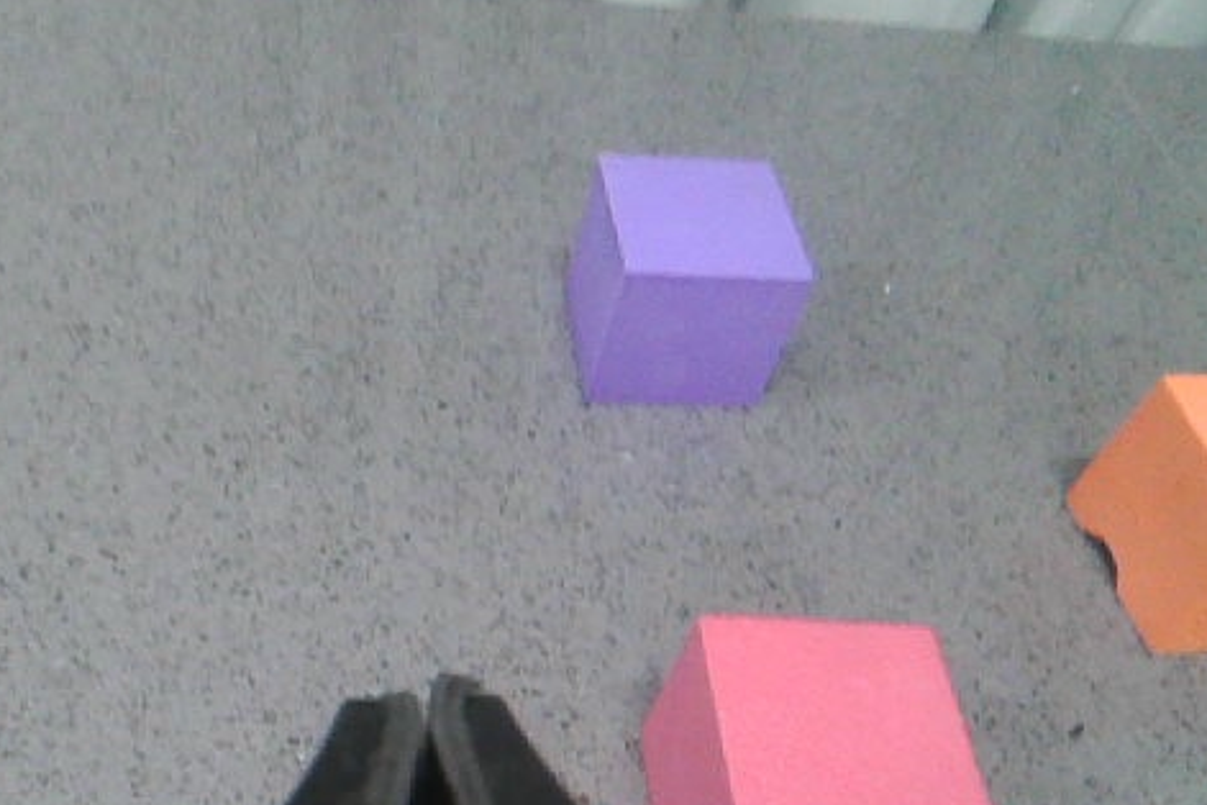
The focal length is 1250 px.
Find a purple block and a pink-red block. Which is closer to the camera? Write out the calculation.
Purple block: pixel (688, 288), depth ≈ 39.2 cm
Pink-red block: pixel (818, 790), depth ≈ 27.9 cm
Compare the depths: 27.9 < 39.2
Closer: pink-red block
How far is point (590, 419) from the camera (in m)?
0.426
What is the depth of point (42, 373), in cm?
41.4
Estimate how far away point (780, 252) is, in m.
0.398
